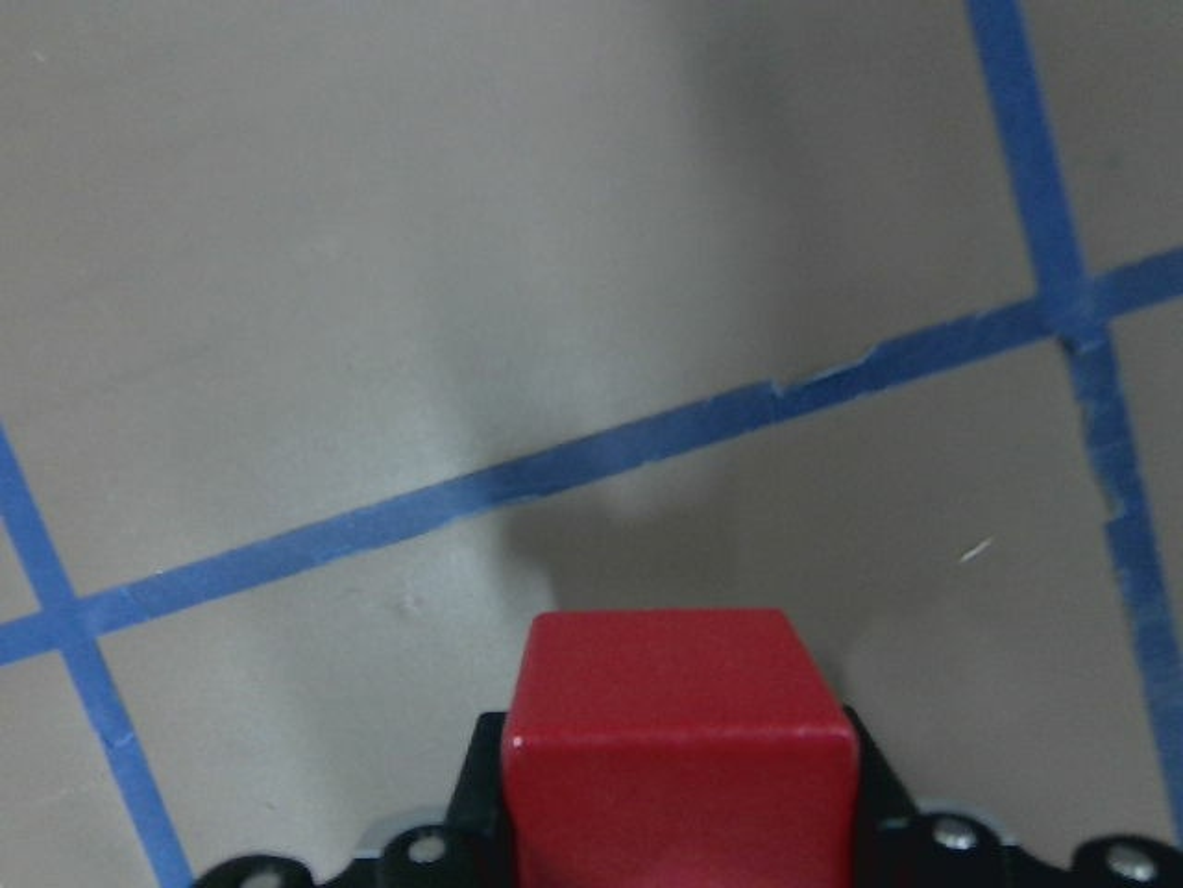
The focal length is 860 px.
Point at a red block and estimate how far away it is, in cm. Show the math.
Position in the image: (679, 753)
Edges: (503, 749), (856, 749)
Apparent span = 856 - 503 = 353 px
Actual span ≈ 5.2 cm
Depth = focal length · actual span / apparent span = 860 · 5.2 / 353 = 12.7 cm
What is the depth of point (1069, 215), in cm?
17.7
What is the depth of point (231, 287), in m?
0.19
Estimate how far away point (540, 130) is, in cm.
18.2
